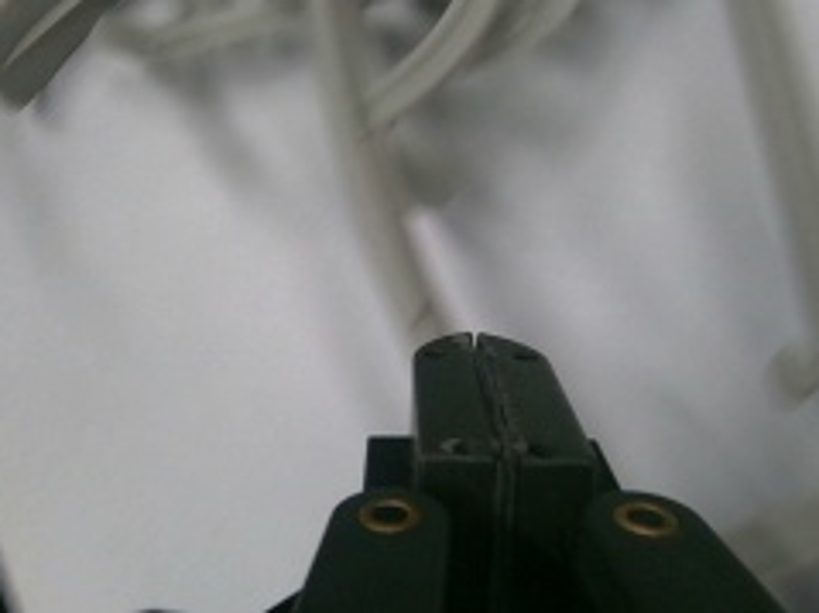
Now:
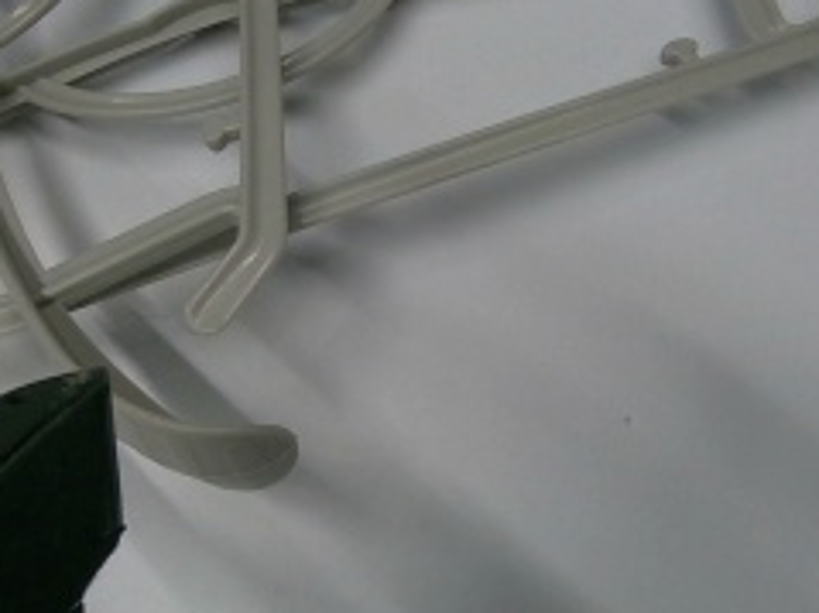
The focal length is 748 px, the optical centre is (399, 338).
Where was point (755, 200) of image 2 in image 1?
out of view
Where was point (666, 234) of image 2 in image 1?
out of view
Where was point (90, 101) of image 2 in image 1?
out of view
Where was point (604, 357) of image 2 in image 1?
out of view
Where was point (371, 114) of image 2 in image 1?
out of view
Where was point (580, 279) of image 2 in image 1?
out of view
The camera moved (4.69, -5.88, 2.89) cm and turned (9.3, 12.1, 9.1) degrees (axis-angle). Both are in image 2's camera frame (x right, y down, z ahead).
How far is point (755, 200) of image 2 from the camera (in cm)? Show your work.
Match in image 1: out of view, so can't triangulate
Estimated depth ≈ 19.4 cm
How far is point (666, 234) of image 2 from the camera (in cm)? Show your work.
Match in image 1: out of view, so can't triangulate
Estimated depth ≈ 19.1 cm
